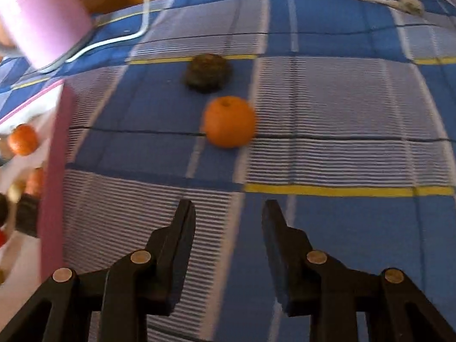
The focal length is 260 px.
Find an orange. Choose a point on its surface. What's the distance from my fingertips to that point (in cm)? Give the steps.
Where the fingertips would meet: at (230, 209), depth ~ 12.9 cm
Orange: at (228, 116), depth ~ 19.0 cm
Forward = object depth - fingertip depth = 19.0 - 12.9 = 6.1 cm
Right of the fingertips ~ -0.1 cm
Down from the fingertips ~ -5.0 cm
Distance = sqrt(forward**2 + right**2 + down**2) = sqrt(6.1**2 + (-0.1)**2 + (-5.0)**2) = 7.9 cm
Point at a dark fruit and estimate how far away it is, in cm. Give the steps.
Position in the image: (208, 72)
Edges: (187, 65), (228, 81)
Size in the image = sqrt((228 - 187)**2 + (81 - 65)**2) = 44 px
Real size ~ 4.4 cm
Distance from the camera = focal length * real size / size in the image = 260 * 4.4 / 44 = 26.0 cm
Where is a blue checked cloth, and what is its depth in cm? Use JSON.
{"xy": [418, 145], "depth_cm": 17.2}
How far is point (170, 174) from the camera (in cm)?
20.5
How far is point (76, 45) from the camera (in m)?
0.387
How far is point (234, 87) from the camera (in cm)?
25.5
